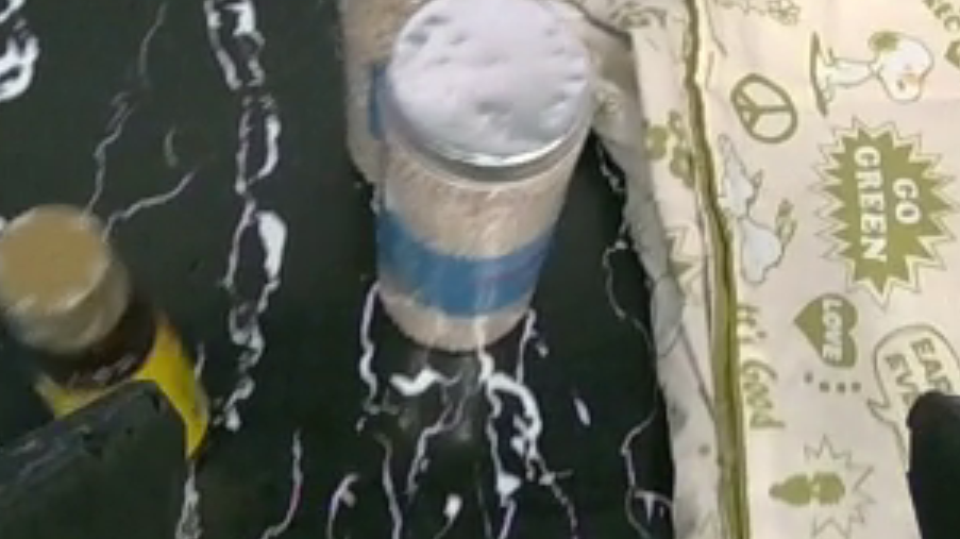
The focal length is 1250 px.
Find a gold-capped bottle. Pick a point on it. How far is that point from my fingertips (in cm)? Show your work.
Where the fingertips would meet: at (552, 428), depth ≈ 14.9 cm
Gold-capped bottle: at (59, 285), depth ≈ 29.7 cm
Forward = object depth − fingertip depth = 29.7 − 14.9 = 14.8 cm
Right of the fingertips ≈ -12.0 cm
Down from the fingertips ≈ -1.5 cm
Total distance = √(forward² + right² + down²) = √(14.8² + (-12.0)² + (-1.5)²) = 19.1 cm
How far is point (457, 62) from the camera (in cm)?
33.9
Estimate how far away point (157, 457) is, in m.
0.139
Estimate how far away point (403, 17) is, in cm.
38.0
